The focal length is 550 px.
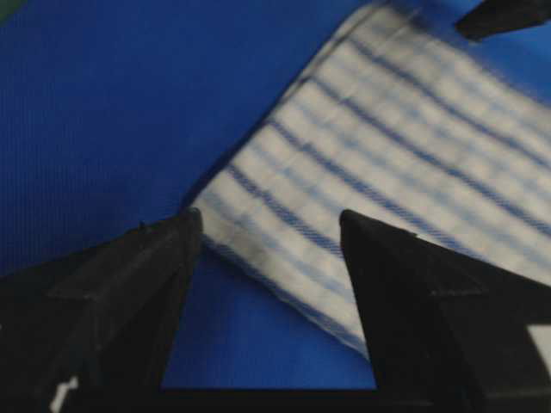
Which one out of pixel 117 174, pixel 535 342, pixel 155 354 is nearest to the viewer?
pixel 535 342

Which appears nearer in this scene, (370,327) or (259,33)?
(370,327)

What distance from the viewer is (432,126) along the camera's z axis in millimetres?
225

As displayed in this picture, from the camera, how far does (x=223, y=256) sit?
0.194m

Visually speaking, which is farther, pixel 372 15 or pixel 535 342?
pixel 372 15

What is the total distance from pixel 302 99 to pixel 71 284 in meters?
0.146

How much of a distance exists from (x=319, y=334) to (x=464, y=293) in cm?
10.1

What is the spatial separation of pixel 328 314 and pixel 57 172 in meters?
0.111

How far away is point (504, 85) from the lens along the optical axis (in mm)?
236

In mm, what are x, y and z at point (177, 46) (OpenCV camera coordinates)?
(-37, -65, 227)

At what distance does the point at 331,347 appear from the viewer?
190 millimetres

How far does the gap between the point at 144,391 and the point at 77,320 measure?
0.016m

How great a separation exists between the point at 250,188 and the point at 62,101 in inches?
3.18

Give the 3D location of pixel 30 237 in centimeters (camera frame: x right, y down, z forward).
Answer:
(-8.2, 1.2, 19.1)

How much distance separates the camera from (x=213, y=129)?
0.705 feet

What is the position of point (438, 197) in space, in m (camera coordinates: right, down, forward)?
(0.067, -0.002, 0.213)

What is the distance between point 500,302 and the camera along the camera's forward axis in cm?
9.2

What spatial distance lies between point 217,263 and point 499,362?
0.121 meters

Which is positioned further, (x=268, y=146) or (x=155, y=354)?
(x=268, y=146)

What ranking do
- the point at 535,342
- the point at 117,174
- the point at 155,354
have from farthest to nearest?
1. the point at 117,174
2. the point at 155,354
3. the point at 535,342

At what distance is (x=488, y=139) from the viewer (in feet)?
0.739

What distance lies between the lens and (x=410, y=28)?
24.2 centimetres

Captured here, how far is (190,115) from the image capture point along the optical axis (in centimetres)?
21.6
